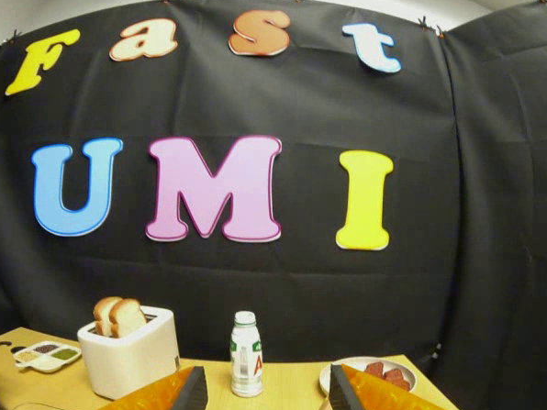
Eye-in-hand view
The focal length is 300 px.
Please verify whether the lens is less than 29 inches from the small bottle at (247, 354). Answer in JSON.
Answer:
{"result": true}
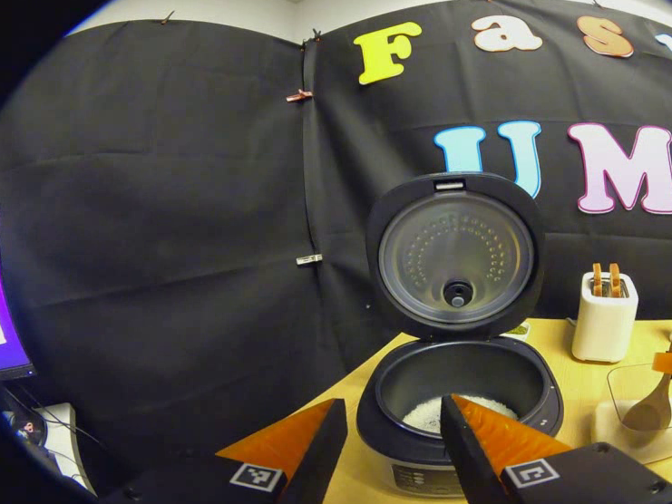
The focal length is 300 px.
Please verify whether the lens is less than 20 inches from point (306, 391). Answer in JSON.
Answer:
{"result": false}
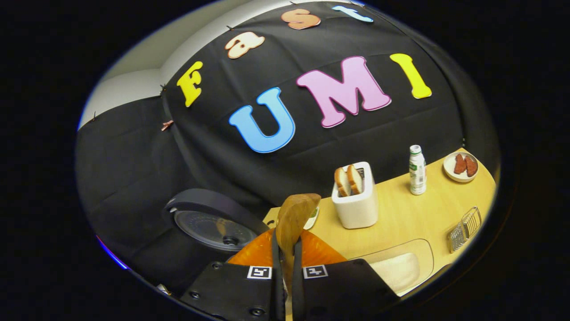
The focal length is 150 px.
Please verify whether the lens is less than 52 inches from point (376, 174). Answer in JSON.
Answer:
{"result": true}
